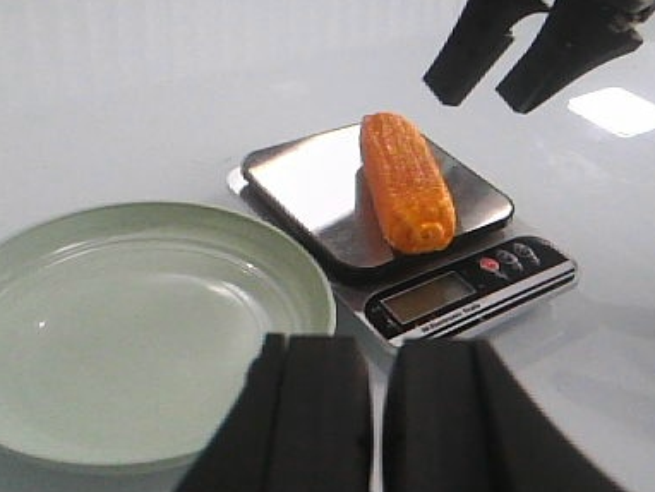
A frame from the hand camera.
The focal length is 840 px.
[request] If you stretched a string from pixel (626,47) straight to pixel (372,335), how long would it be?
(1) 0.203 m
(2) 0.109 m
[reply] (1) 0.203 m
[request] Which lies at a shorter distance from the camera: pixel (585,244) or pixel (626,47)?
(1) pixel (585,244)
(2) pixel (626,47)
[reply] (2) pixel (626,47)
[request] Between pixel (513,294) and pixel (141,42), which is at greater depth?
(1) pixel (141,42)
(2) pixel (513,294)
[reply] (1) pixel (141,42)
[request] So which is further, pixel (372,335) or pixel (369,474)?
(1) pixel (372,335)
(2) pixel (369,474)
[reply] (1) pixel (372,335)
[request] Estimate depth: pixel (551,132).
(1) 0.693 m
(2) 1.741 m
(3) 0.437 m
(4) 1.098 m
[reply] (1) 0.693 m
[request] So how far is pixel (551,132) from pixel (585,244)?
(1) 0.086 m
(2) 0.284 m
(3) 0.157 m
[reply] (3) 0.157 m
